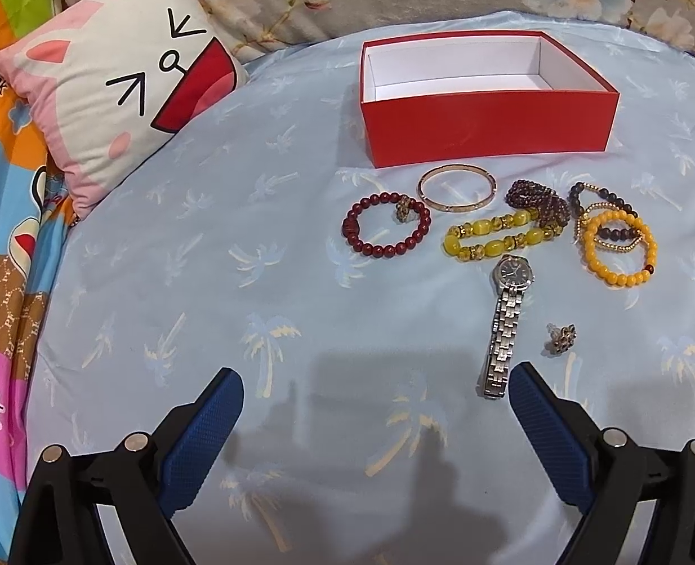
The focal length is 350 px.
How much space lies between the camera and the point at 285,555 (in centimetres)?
13.7

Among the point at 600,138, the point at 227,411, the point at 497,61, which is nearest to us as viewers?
the point at 227,411

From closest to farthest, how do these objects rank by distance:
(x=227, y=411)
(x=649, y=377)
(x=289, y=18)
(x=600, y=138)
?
1. (x=227, y=411)
2. (x=649, y=377)
3. (x=600, y=138)
4. (x=289, y=18)

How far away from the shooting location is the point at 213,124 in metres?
0.439

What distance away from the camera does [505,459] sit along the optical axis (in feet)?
0.469

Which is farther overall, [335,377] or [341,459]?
[335,377]

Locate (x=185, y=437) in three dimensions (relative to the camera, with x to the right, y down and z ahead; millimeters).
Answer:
(-42, 40, 76)

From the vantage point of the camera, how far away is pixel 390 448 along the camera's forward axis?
0.162 meters

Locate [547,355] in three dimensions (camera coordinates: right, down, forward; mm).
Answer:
(109, 42, 166)

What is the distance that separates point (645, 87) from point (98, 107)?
763 millimetres

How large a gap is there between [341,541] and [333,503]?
0.071 feet

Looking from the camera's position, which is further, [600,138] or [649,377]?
[600,138]

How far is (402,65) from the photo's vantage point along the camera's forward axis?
35.7 cm

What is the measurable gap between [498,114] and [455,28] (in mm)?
343

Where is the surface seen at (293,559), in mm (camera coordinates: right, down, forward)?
(-31, 143, 135)

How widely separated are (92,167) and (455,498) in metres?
0.548

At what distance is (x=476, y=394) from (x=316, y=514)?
105mm

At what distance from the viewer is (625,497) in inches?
1.68

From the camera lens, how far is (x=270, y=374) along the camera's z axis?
20.1 cm

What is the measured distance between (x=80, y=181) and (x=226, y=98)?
26.0 centimetres

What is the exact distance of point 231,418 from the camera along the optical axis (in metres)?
0.104

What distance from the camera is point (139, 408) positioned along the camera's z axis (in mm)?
205
